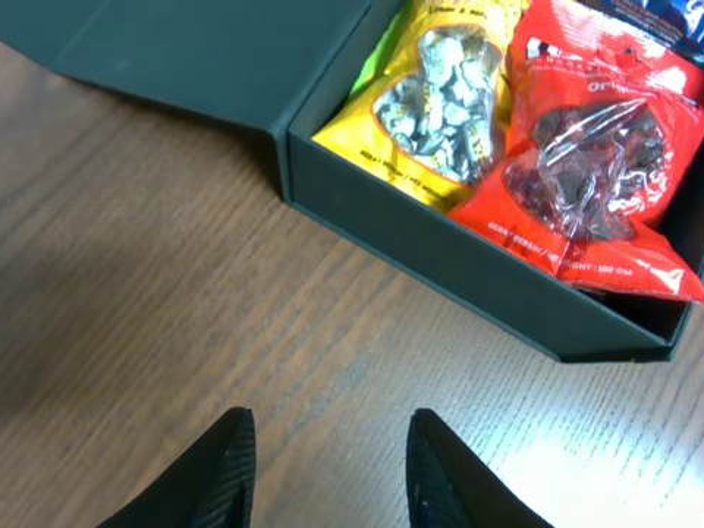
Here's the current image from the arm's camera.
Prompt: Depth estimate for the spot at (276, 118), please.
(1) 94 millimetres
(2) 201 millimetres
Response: (2) 201 millimetres

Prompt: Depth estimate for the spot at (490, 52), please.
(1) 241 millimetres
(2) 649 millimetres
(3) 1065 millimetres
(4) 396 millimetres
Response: (1) 241 millimetres

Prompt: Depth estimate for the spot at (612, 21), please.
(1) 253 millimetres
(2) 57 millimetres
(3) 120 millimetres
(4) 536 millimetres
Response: (1) 253 millimetres

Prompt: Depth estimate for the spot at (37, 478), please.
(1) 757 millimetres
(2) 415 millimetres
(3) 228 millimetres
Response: (3) 228 millimetres

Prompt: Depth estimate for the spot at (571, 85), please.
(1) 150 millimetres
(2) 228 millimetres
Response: (2) 228 millimetres

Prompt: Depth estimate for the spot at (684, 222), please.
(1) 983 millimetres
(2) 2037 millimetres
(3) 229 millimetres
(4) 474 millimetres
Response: (3) 229 millimetres

